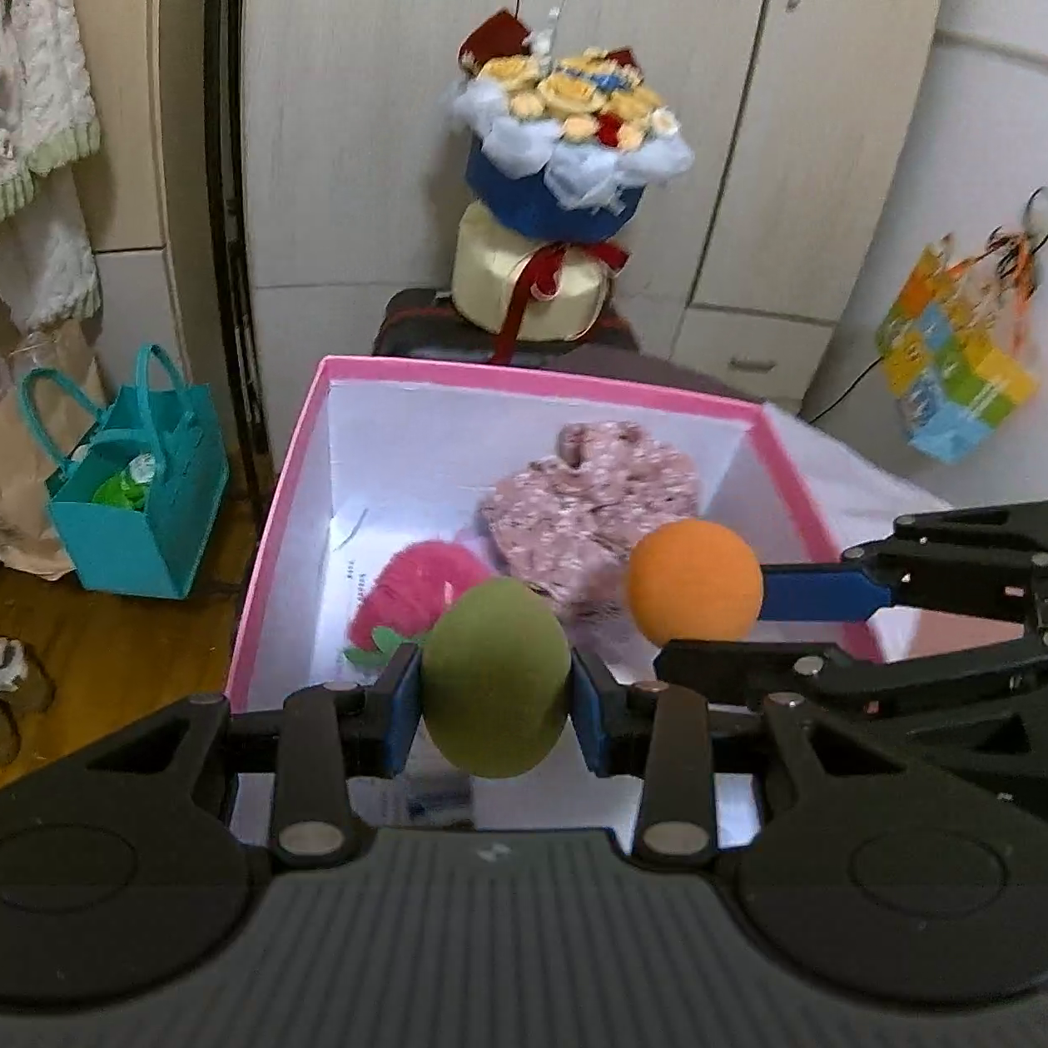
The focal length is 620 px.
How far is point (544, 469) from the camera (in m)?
0.27
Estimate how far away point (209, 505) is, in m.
0.93
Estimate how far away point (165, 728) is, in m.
0.09
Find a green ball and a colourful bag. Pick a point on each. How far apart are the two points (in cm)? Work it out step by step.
Green ball: at (499, 652), depth ~ 12.8 cm
Colourful bag: at (147, 553), depth ~ 74.9 cm
Offset in the image plane ~ 46.3 cm
Depth offset = 74.9 - 12.8 = 62.1 cm
Distance = sqrt(offset in the image plane**2 + depth offset**2) = sqrt(46.3**2 + 62.1**2) = 77.5 cm
